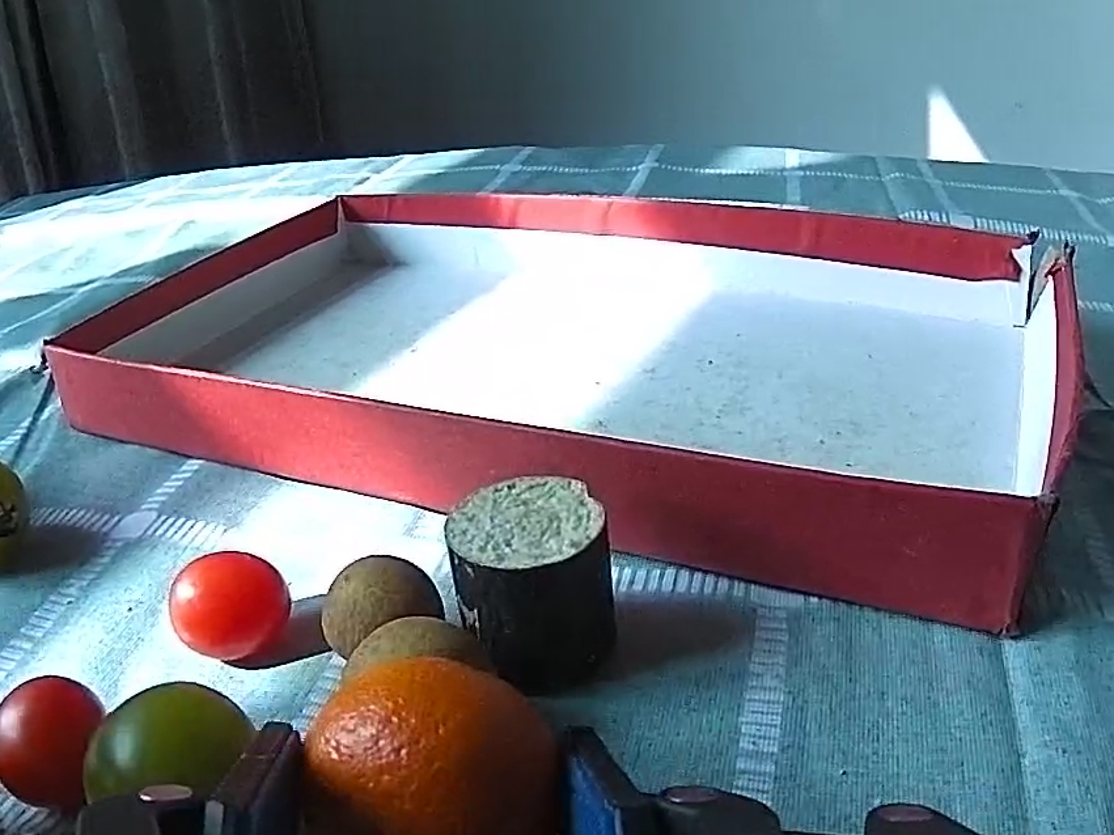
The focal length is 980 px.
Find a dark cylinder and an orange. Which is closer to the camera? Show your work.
Dark cylinder: at (533, 579), depth ~ 18.8 cm
Orange: at (432, 781), depth ~ 12.2 cm
Depths: 12.2 < 18.8
Closer: orange
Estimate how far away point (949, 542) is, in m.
0.184
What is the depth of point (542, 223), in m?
0.399
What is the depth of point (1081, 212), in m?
0.445
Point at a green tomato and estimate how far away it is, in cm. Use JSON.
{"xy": [164, 742], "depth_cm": 13.7}
